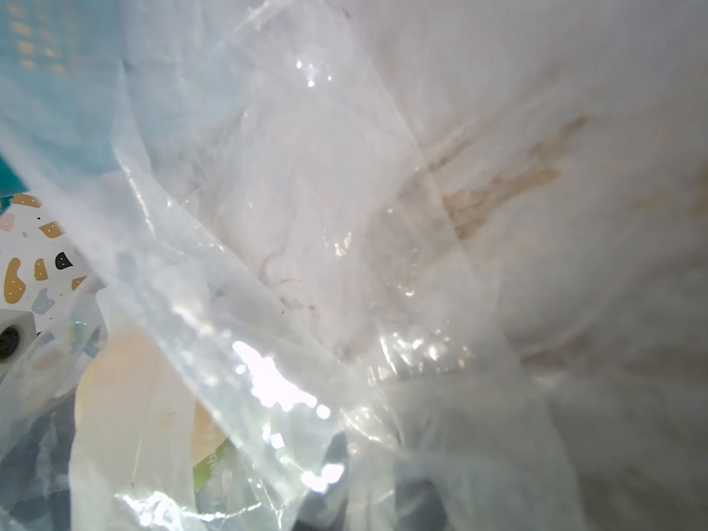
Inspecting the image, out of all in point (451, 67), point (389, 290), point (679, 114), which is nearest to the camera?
point (679, 114)

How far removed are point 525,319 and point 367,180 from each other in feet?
0.158

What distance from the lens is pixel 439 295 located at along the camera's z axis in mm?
75

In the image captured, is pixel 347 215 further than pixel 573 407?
Yes

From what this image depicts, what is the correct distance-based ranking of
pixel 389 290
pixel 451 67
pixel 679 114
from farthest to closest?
pixel 389 290, pixel 451 67, pixel 679 114

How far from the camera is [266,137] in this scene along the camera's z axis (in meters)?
0.115

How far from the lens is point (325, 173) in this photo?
0.096 metres

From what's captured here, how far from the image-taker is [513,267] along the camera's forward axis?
0.198 ft

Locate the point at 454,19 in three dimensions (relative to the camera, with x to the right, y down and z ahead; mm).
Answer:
(19, -42, 59)

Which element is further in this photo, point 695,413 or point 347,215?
point 347,215

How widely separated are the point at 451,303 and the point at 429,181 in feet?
0.085

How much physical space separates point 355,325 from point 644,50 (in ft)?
0.278

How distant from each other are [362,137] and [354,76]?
14 mm

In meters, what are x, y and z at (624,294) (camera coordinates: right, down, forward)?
(0.042, 0.004, 0.048)

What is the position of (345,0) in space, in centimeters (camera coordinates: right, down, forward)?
(-0.2, -5.9, 7.8)

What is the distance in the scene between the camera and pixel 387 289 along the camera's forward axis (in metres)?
0.087

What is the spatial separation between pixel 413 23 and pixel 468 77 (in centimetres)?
1.7

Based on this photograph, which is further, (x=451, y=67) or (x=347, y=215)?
(x=347, y=215)

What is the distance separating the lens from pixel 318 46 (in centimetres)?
8.8

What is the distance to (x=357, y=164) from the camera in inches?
3.37

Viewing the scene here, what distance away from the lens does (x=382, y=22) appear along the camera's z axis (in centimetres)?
7.1

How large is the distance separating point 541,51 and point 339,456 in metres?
0.098

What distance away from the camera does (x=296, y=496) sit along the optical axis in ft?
0.355
